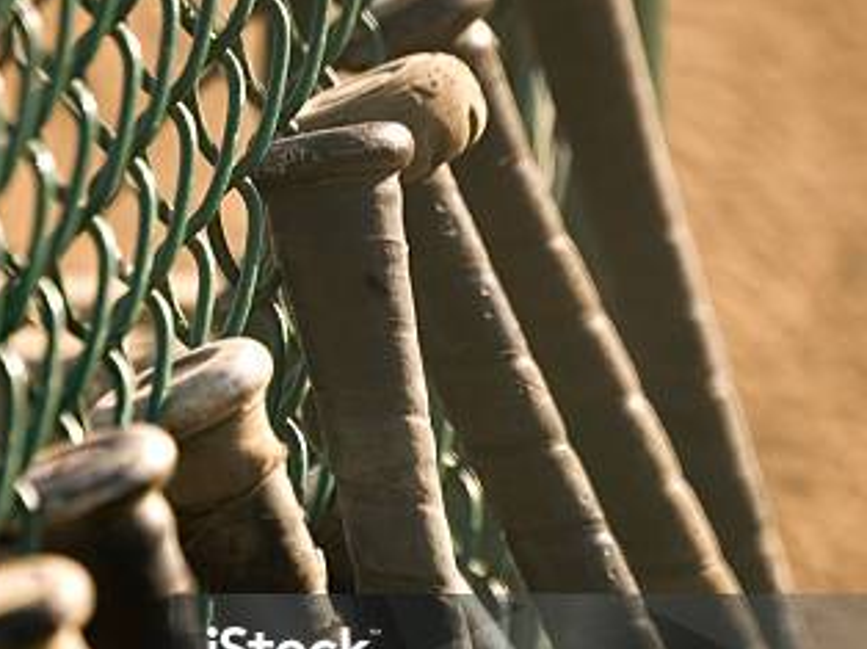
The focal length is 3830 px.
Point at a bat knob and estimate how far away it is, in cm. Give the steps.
Pixel: (410, 106)
Opposite edges: (310, 100), (484, 111)
Span in pixels = sqrt((484 - 310)^2 + (111 - 100)^2) = 174 px
Physical span ≈ 5.0 cm
Distance from the camera = focal length * physical span / span in pixels = 3830 * 5.0 / 174 = 110.1 cm
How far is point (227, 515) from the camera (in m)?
1.042
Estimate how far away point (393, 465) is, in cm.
109.1
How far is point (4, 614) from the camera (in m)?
0.913
